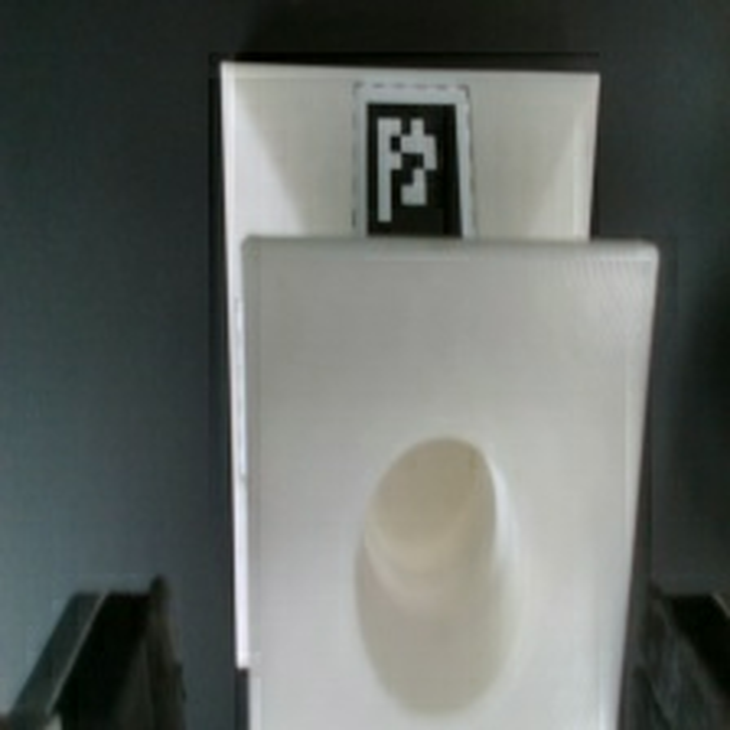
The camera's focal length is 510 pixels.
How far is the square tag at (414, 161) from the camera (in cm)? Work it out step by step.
Actual size: about 2.7 cm
Opposite edges: (356, 161), (470, 161)
Apparent size = 470 - 356 = 114 px
Depth = focal length * actual size / apparent size = 510 * 2.7 / 114 = 12.1 cm
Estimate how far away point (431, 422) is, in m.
0.07
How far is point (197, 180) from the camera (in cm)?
12.9
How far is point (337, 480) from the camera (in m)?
0.07
